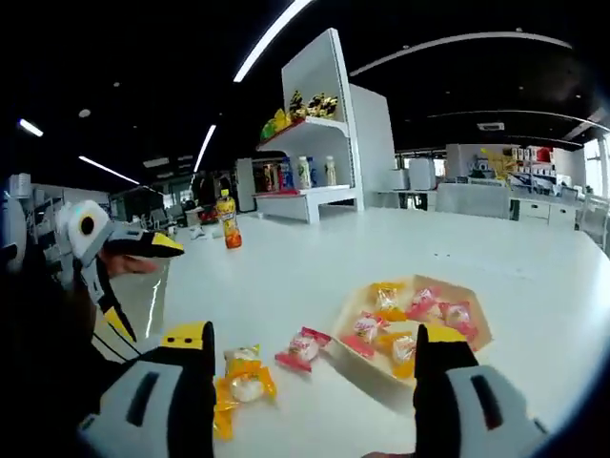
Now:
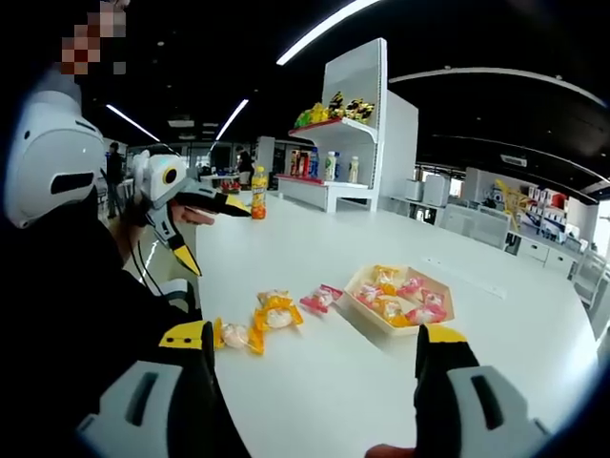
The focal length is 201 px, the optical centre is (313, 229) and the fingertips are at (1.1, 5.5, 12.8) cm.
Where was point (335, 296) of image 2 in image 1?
[322, 343]
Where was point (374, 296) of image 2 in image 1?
[375, 331]
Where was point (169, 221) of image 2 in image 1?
[98, 279]
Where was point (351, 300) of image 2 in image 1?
[342, 348]
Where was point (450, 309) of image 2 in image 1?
[483, 325]
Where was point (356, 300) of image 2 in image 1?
[349, 347]
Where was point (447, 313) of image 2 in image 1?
[479, 330]
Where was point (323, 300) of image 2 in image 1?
[304, 354]
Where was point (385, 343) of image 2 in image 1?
[396, 400]
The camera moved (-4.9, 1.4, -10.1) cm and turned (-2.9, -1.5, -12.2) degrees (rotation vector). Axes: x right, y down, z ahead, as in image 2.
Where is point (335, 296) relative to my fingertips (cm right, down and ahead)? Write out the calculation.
Match in image 1: (322, 343)
Lens distortion: too large to triangulate
Depth by eye ≈ 32.5 cm
Right of the camera ≈ 3.8 cm
Down from the camera ≈ 11.2 cm
From the fingertips = (right, down, depth) - fingertips = (3.8, 11.2, 32.5) - (1.1, 5.5, 12.8) = (2.7, 5.7, 19.7) cm
Between the fingers? no
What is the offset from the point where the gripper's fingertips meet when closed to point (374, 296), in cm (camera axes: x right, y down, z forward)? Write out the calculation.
Match in image 1: (375, 331)
Lens distortion: too large to triangulate
Depth by eye ≈ 31.5 cm
Right of the camera ≈ 10.2 cm
Down from the camera ≈ 11.1 cm
From the fingertips = (right, down, depth) - fingertips = (10.2, 11.1, 31.5) - (1.1, 5.5, 12.8) = (9.1, 5.6, 18.7) cm
Between the fingers? no
